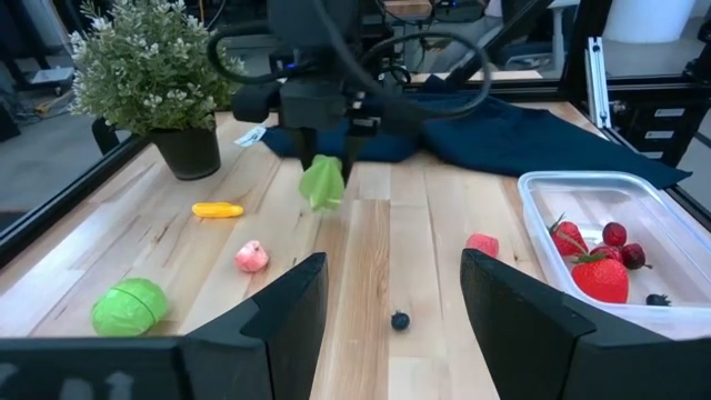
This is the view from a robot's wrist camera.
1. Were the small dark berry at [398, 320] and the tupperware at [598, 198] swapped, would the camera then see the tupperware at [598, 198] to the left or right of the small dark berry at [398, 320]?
left
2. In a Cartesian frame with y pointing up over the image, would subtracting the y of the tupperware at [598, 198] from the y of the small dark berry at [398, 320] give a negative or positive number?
negative
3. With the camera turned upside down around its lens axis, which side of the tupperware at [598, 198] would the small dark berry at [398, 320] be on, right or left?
right
